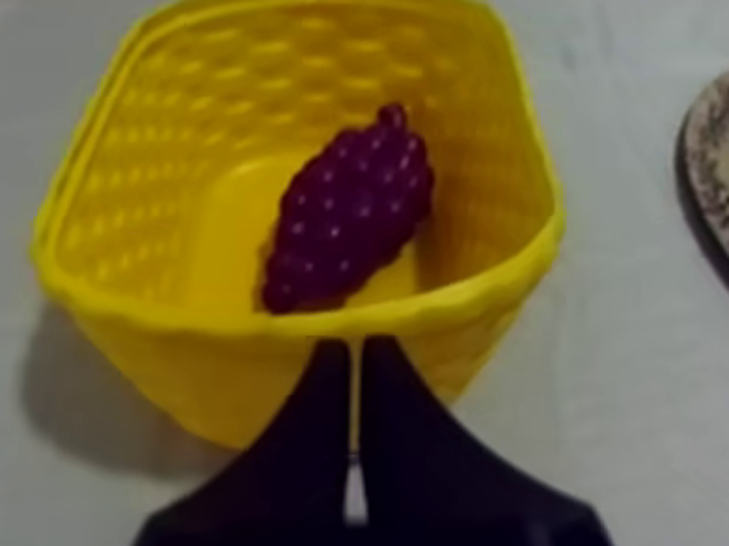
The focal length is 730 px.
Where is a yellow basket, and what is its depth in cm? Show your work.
Pixel: (90, 183)
Edges: (34, 263), (545, 146)
Size in pixels = √((545 − 34)² + (263 − 146)²) = 524 px
Actual size ≈ 19.4 cm
Distance = focal length × actual size ÷ size in pixels = 730 × 19.4 ÷ 524 = 27.0 cm
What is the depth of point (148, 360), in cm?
24.0
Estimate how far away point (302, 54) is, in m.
0.409
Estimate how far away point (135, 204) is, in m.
0.344
